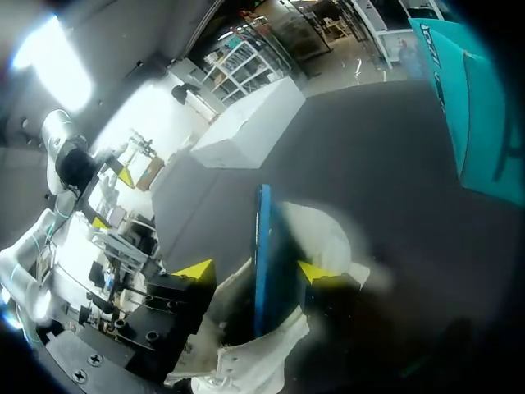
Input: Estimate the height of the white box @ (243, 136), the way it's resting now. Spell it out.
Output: ten centimetres
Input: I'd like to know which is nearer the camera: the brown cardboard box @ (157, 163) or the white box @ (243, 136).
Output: the white box
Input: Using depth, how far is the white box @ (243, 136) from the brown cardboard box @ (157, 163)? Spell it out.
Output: three hundred ninety-four centimetres
